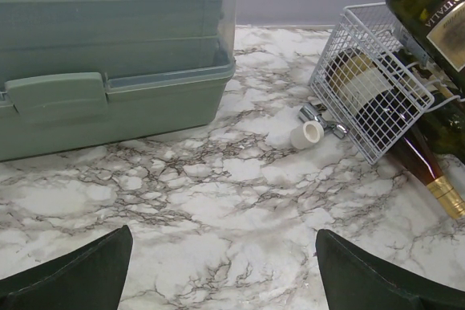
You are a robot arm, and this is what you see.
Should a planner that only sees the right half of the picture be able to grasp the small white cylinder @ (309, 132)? yes
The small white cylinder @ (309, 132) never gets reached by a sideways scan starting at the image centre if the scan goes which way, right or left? left
